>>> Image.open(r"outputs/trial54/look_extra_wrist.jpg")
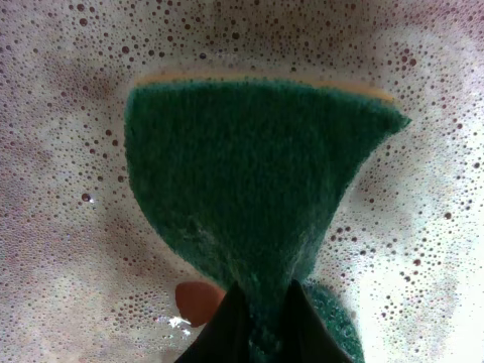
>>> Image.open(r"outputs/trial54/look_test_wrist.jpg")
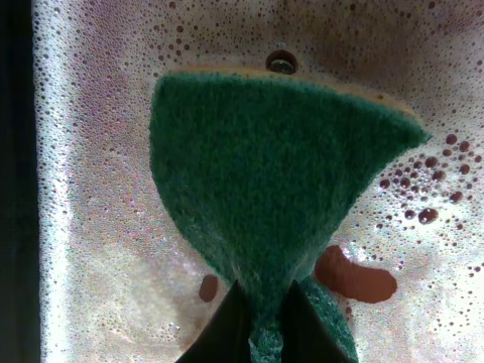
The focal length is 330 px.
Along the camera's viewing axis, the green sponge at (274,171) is 0.079 m out.
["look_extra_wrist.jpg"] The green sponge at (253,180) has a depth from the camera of 0.079 m.
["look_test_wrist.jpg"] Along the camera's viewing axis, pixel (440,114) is 0.087 m out.
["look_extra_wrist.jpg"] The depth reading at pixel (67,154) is 0.092 m.
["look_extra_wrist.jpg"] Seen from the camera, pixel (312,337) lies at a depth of 0.061 m.
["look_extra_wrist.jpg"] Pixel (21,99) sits 0.090 m from the camera.
